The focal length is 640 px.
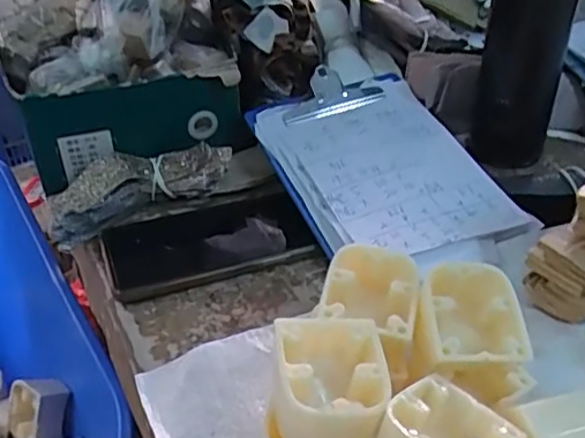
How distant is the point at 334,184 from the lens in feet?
1.591

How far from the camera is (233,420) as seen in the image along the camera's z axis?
1.154 feet

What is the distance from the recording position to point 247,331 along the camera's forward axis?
40.2 cm

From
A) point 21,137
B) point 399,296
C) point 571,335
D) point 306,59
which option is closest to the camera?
point 399,296

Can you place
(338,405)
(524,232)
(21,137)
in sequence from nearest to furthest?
(338,405) < (524,232) < (21,137)

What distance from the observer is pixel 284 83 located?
56.3 cm

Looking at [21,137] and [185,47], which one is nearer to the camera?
[185,47]

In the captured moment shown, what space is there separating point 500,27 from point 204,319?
1.095ft

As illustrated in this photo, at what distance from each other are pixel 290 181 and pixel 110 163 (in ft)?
0.461

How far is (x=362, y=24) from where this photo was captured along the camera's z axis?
1.948 feet

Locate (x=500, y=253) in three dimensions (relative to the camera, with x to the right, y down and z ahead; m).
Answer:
(0.146, 0.024, 0.450)

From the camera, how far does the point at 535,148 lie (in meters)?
0.567

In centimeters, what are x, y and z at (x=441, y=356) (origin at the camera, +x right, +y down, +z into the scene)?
(7.3, 6.8, 31.6)

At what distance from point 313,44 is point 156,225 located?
0.221m

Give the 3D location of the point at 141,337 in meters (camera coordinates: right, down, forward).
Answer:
(-0.096, 0.075, 0.410)

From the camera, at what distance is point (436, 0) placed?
2.276 ft

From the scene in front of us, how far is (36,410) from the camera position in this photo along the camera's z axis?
1.765 ft

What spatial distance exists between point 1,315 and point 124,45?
1.430 ft

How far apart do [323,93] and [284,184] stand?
0.334 ft

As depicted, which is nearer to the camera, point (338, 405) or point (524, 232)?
point (338, 405)

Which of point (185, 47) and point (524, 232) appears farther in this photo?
point (185, 47)

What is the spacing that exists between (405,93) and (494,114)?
0.079 m

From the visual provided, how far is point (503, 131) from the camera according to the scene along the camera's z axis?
1.829ft
